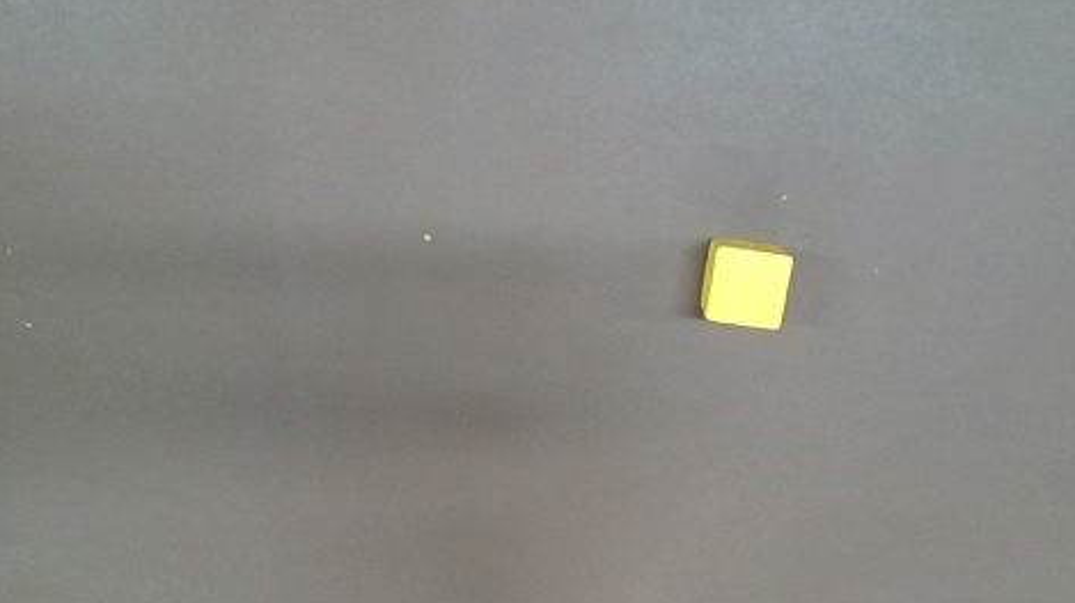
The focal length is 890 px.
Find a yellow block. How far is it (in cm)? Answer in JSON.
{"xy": [746, 276], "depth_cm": 56.8}
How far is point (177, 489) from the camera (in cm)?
69.6
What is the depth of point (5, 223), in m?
0.640
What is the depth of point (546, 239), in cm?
61.5
